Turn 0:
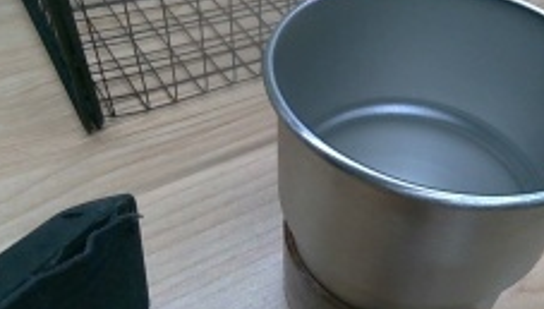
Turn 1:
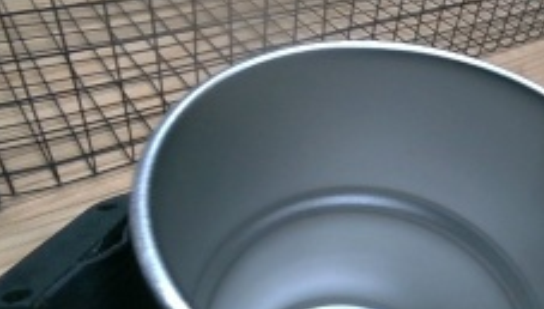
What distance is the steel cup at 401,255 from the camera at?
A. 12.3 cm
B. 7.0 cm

A

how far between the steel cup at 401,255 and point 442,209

1.6 cm

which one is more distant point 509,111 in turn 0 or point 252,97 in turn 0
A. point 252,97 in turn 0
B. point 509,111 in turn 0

A

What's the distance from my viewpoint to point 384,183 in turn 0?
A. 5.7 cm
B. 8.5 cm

B

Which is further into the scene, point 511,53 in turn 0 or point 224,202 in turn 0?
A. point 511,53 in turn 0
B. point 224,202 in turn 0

B

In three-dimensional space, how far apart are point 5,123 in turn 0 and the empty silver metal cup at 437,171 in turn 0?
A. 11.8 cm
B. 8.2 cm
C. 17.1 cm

C

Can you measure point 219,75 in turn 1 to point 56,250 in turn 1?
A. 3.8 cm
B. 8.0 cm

A

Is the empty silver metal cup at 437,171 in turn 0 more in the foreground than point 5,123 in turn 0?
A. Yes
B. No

A

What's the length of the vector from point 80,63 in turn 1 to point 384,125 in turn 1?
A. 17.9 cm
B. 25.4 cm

A

